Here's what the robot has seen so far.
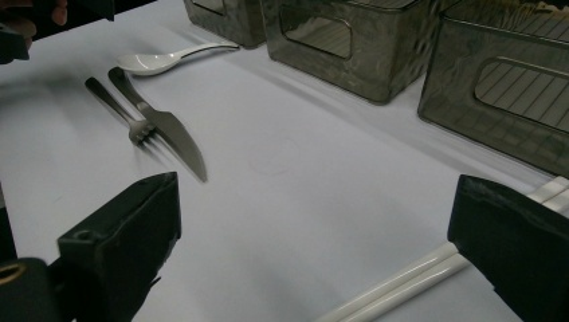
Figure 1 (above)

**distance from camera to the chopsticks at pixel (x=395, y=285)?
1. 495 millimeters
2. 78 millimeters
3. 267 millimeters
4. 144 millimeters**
4

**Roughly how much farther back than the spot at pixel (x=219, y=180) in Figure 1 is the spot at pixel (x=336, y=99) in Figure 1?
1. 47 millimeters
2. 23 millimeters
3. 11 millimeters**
1

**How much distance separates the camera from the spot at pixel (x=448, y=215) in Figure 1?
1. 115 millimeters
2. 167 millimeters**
2

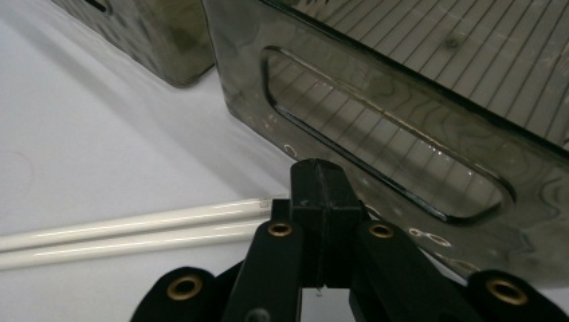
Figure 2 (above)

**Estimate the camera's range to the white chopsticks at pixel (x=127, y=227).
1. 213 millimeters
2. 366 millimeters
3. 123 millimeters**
3

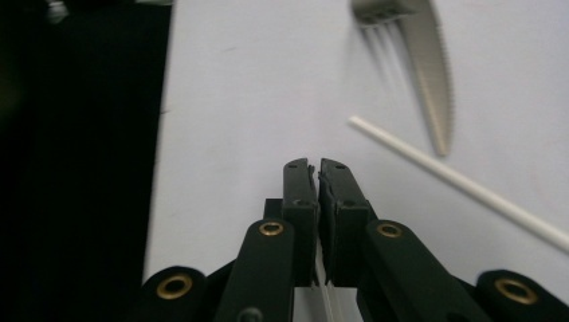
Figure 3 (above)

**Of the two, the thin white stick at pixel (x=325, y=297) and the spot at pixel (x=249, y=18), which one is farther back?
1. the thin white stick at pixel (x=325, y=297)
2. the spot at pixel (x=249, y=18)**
2

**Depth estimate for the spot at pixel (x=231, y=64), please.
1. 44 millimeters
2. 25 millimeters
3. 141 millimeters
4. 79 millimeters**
3

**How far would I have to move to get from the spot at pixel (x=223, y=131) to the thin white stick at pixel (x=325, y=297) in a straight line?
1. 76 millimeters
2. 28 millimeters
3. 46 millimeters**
1

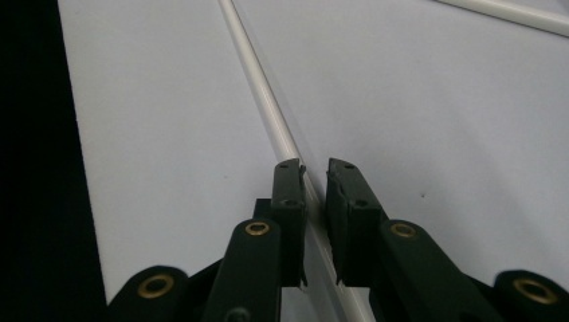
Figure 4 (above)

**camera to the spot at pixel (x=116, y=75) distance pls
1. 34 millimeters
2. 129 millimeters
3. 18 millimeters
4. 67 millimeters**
2

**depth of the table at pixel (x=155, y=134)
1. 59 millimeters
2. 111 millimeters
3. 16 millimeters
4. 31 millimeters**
2

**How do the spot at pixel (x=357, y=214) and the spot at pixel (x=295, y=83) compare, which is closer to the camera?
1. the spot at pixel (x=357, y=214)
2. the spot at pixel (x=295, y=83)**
1

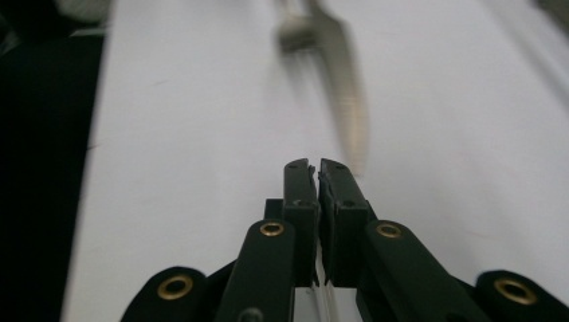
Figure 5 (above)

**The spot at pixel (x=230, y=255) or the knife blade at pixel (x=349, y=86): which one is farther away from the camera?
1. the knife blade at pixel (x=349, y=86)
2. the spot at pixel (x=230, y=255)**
1

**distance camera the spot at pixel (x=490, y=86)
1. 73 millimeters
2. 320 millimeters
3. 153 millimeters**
3

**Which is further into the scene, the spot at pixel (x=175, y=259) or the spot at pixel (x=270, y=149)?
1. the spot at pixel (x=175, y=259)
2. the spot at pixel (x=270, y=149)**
2

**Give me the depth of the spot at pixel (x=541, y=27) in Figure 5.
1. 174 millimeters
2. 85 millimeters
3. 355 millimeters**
1

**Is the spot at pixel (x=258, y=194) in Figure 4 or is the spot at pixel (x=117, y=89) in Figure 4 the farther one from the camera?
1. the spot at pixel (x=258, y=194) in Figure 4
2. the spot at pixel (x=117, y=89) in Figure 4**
2

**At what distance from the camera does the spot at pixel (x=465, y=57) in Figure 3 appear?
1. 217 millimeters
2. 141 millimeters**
2

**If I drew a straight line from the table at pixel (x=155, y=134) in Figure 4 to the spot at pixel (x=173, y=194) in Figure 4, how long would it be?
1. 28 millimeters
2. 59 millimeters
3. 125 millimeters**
1

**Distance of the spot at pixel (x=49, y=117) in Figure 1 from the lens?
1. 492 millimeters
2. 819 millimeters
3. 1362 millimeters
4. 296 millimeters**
4

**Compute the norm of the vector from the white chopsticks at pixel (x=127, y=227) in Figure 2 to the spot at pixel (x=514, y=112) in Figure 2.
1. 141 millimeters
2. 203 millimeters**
2

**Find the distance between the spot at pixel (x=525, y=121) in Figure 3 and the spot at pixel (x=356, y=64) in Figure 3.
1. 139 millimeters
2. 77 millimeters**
2

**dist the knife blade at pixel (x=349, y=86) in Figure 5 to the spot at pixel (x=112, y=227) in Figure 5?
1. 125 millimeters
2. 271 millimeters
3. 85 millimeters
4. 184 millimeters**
1

